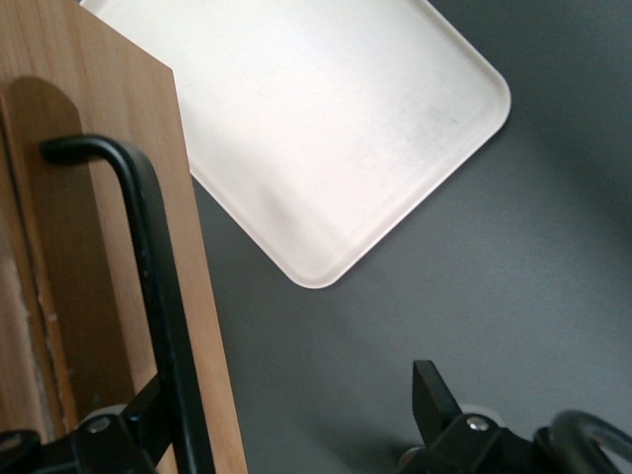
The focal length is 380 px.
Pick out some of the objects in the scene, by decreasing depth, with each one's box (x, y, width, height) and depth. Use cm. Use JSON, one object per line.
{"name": "white tray", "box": [82, 0, 429, 288], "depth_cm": 37.1}
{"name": "wooden cabinet", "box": [0, 0, 246, 474], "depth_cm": 13.0}

